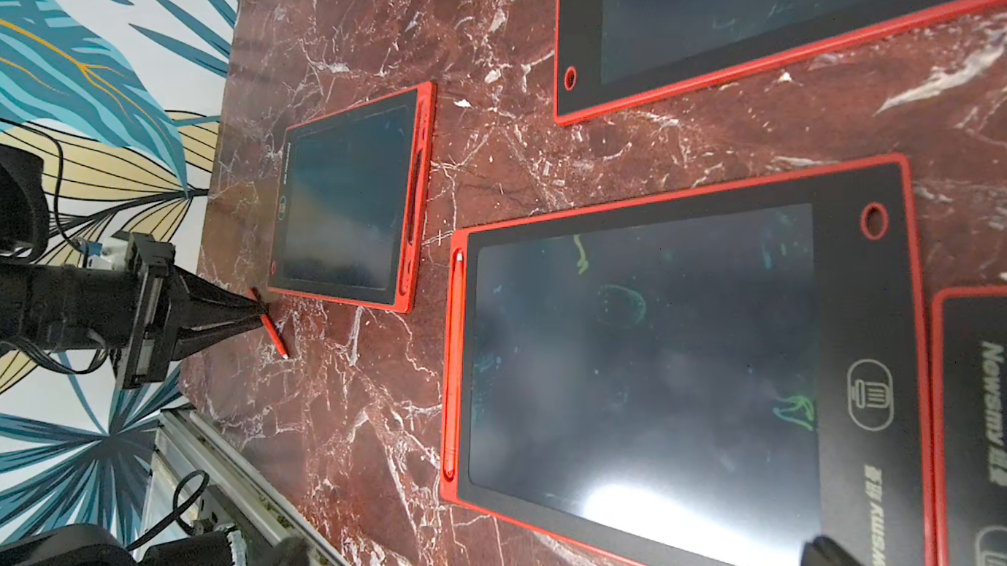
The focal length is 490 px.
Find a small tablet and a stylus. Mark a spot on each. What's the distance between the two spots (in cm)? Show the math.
Small tablet: at (351, 204), depth: about 37.4 cm
Stylus: at (278, 332), depth: about 44.1 cm
Gap across the image: about 13.4 cm
Depth gap = 44.1 - 37.4 = 6.7 cm
Total distance = sqrt(gap across the image^2 + depth gap^2) = sqrt(13.4^2 + 6.7^2) = 15.0 cm
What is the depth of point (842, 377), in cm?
16.2
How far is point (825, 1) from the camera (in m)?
0.177
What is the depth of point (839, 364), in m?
0.163
